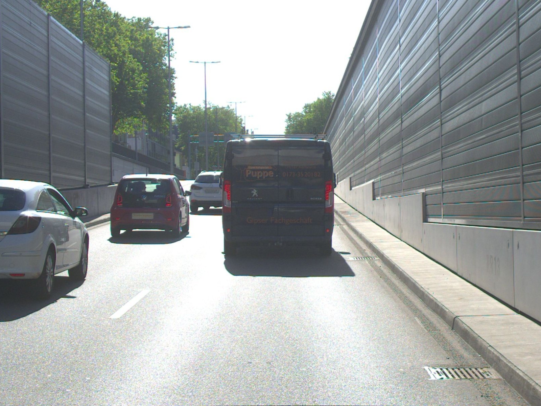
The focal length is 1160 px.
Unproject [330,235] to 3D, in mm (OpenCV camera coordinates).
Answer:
(1059, 566, 20425)

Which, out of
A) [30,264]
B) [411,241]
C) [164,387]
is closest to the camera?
[164,387]

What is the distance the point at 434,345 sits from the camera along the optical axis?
1042 cm

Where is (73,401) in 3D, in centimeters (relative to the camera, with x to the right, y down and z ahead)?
(-132, 132, 779)

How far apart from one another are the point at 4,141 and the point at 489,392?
17.4m

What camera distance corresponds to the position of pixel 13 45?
2492cm

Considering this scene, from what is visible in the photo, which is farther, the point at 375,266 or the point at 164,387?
the point at 375,266

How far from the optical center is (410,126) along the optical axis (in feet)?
77.8

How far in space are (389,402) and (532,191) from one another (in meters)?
4.14

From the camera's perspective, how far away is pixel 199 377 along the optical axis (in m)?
8.80

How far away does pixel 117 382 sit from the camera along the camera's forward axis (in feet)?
28.2

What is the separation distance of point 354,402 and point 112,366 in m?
2.33

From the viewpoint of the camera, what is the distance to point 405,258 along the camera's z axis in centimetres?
1893

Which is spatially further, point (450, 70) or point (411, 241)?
point (411, 241)

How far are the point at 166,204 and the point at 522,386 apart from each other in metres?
18.5

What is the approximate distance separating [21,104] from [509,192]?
1542cm

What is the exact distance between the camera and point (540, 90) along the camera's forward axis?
10796 millimetres

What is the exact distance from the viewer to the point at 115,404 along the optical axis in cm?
785

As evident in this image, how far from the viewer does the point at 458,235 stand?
16369mm

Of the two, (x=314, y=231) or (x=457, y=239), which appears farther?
(x=314, y=231)

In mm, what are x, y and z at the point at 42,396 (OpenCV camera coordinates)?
(-1584, 1332, 8077)

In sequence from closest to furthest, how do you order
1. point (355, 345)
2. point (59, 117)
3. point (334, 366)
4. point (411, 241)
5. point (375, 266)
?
1. point (334, 366)
2. point (355, 345)
3. point (375, 266)
4. point (411, 241)
5. point (59, 117)

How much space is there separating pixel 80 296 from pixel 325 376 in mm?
6123
